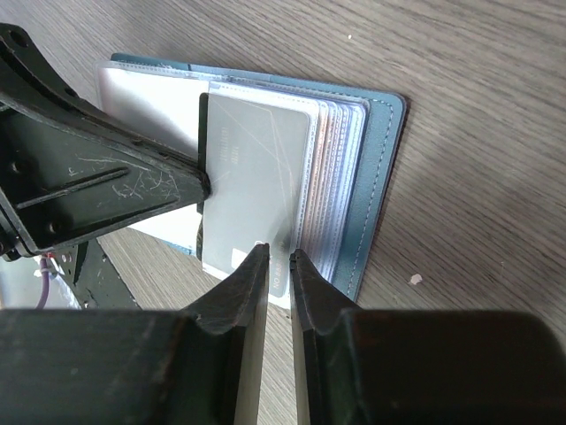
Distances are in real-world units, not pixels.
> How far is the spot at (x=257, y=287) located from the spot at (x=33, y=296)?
~0.557 meters
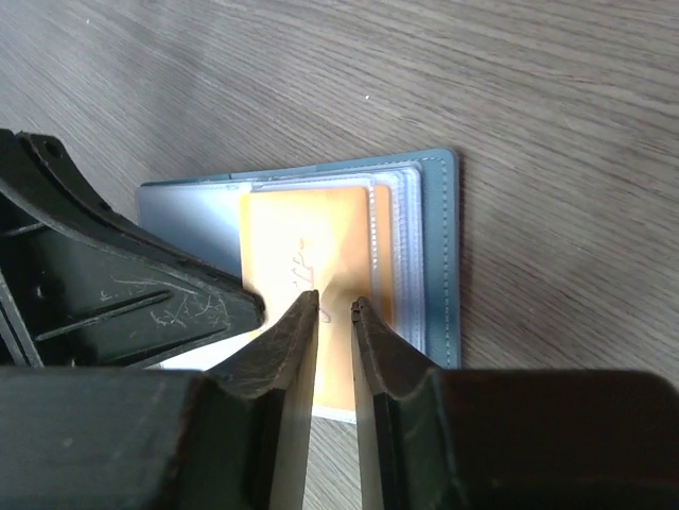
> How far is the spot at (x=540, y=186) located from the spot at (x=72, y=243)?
~0.164 meters
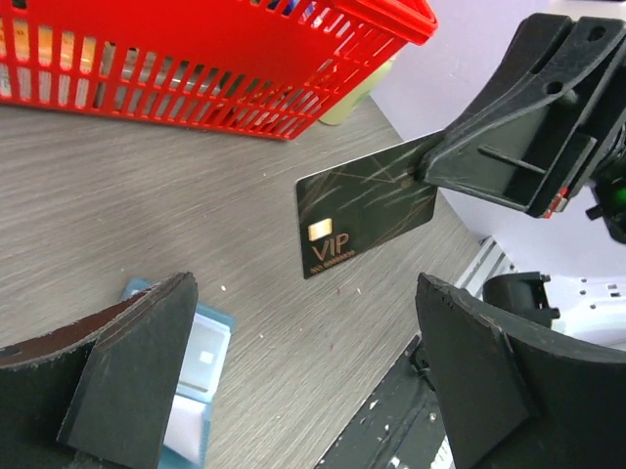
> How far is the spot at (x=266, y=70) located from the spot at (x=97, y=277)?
~0.254 meters
